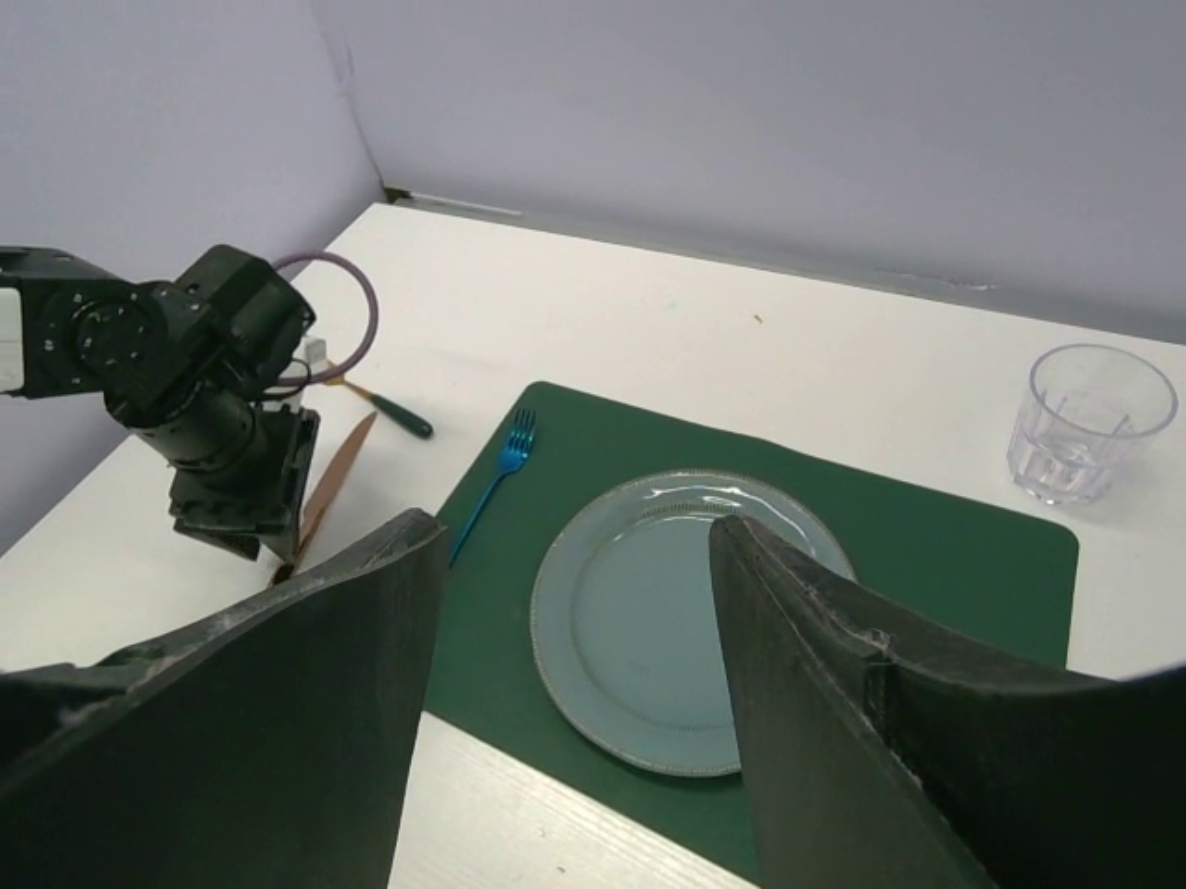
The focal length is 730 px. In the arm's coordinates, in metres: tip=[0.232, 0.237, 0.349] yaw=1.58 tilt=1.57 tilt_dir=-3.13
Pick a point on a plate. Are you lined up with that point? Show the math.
Plate: at (623, 615)
Where the gripper would land if lowered straight down: (678, 858)
Gap right in the picture ≈ -0.027 m
Gap up in the picture ≈ 0.148 m
Picture right, in the arm's axes = (cos(yaw), sin(yaw)) = (cos(1.58), sin(1.58)) = (-0.009, 1.000)
Picture up, in the arm's axes = (-sin(yaw), cos(yaw)) = (-1.000, -0.009)
Move = gap right × picture right + gap up × picture up = -0.027 × (-0.009, 1.000) + 0.148 × (-1.000, -0.009) = (-0.148, -0.028) m
Goal = tip + move = (0.232, 0.237) + (-0.148, -0.028) = (0.084, 0.209) m
Distance to move = √((-0.148)² + (-0.028)²) = 0.151 m
Lined up (within 0.02 m)? 0.151 ≥ 0.02, so no
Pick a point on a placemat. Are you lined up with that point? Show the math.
Placemat: at (973, 565)
Where the gripper would land if lowered straight down: (678, 858)
Gap right in the picture ≈ 0.216 m
Gap up in the picture ≈ 0.171 m
Picture right, in the arm's axes = (cos(yaw), sin(yaw)) = (cos(1.58), sin(1.58)) = (-0.009, 1.000)
Picture up, in the arm's axes = (-sin(yaw), cos(yaw)) = (-1.000, -0.009)
Move = gap right × picture right + gap up × picture up = 0.216 × (-0.009, 1.000) + 0.171 × (-1.000, -0.009) = (-0.173, 0.214) m
Goal = tip + move = (0.232, 0.237) + (-0.173, 0.214) = (0.059, 0.451) m
Distance to move = √((-0.173)² + 0.214²) = 0.275 m
Lined up (within 0.02 m)? 0.275 ≥ 0.02, so no
